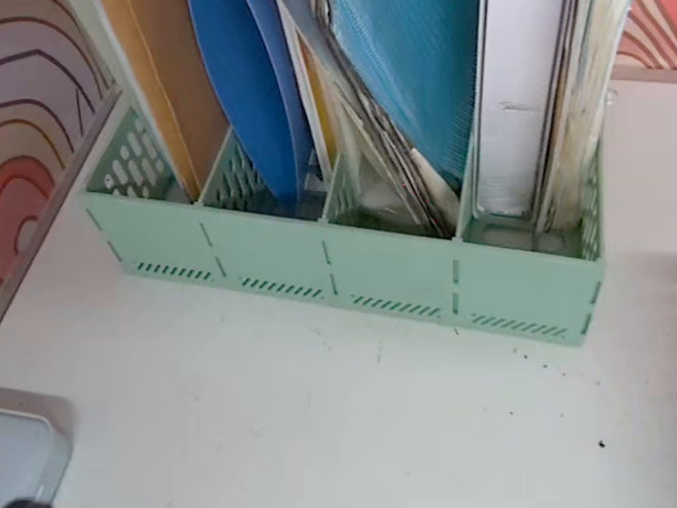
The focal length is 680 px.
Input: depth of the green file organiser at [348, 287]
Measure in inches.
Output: Close to 17.6 in.
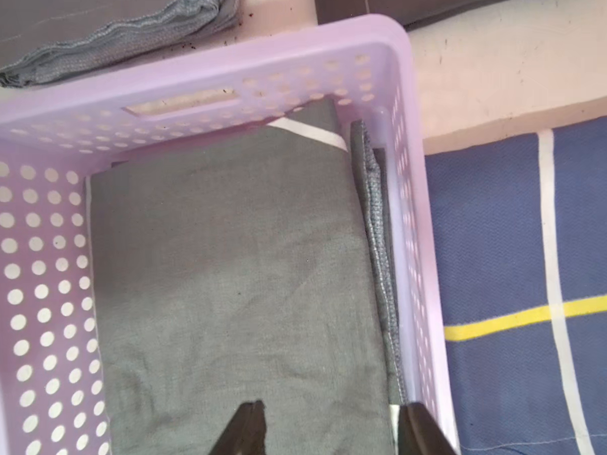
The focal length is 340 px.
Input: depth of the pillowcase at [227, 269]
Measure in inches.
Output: Close to 9.1 in.
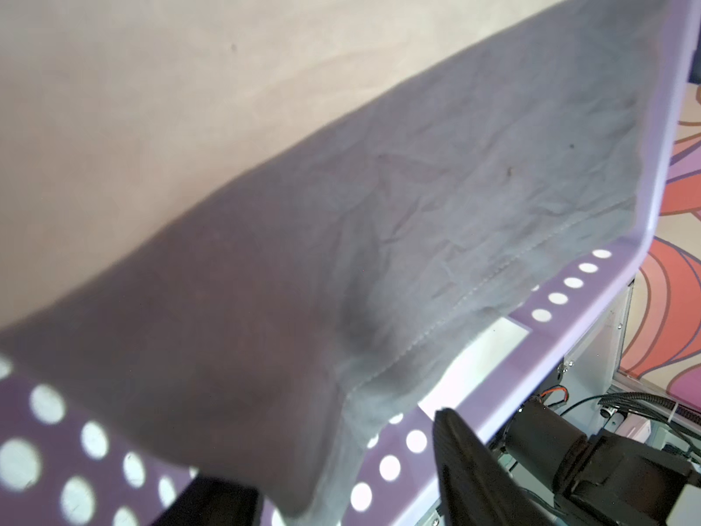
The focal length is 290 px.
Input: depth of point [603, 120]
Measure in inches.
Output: Close to 4.2 in.
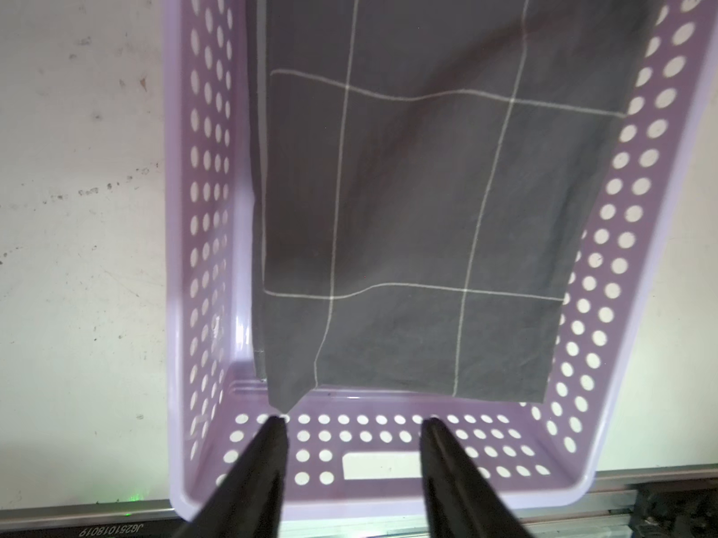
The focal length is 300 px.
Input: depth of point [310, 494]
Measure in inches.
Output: Close to 6.8 in.
